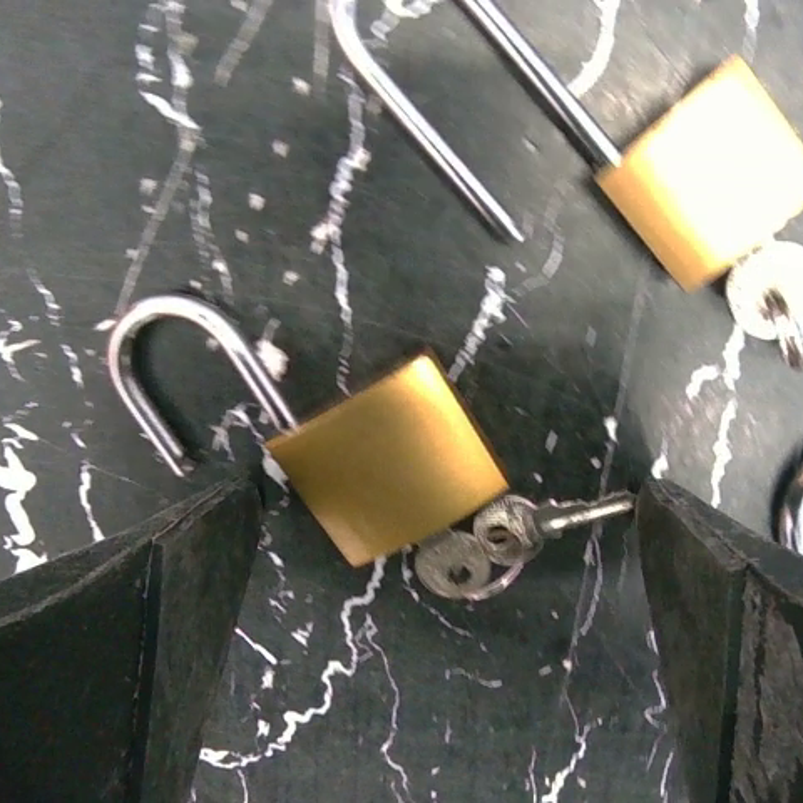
Relative to the gripper, how far over to the left or right is the brass padlock @ 387,455?
1.0 cm to the left.
